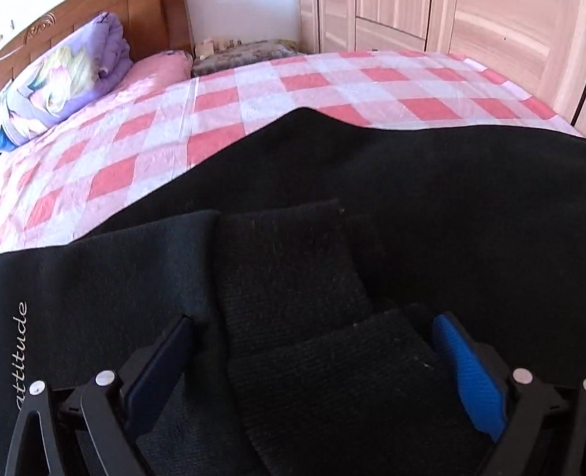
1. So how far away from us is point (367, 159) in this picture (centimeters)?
18.5 centimetres
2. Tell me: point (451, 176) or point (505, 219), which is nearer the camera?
Point (505, 219)
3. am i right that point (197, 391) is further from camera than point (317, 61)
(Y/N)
N
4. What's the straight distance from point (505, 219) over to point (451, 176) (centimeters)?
4.8 centimetres
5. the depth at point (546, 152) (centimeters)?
17.3 centimetres
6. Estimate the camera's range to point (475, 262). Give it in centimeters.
13.4 centimetres
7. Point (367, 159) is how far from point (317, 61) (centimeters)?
30.1 centimetres
